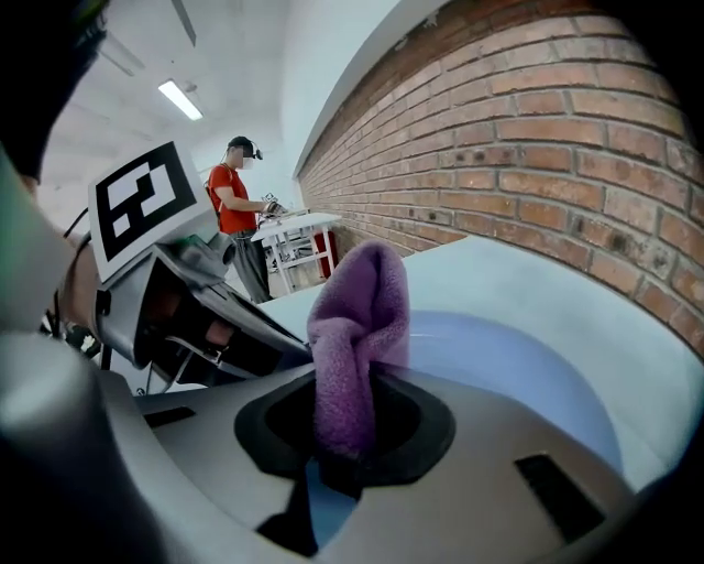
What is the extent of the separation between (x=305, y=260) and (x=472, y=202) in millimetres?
973

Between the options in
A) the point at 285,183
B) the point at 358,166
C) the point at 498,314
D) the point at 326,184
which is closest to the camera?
the point at 498,314

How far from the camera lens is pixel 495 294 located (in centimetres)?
18.3

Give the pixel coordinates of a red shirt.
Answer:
[234,218]

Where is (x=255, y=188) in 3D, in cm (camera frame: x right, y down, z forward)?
(-200.7, -189.9, 298.1)

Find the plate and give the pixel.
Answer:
[517, 369]

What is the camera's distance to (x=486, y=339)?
109 millimetres

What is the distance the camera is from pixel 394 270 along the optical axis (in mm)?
103

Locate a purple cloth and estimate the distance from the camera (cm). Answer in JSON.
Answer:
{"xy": [359, 340], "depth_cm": 9.3}

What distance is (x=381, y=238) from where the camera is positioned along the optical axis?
870mm

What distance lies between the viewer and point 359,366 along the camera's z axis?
0.272ft

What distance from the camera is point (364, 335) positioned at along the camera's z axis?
0.097 m

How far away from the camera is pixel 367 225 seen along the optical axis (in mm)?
963

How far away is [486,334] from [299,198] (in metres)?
3.818

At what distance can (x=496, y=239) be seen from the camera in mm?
331

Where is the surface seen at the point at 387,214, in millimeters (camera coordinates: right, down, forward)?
(175, -306, 749)

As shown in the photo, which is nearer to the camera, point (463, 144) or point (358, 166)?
point (463, 144)

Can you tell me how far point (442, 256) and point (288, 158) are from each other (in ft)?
10.918

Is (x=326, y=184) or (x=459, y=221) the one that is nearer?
(x=459, y=221)

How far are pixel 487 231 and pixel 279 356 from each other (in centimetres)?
50.0
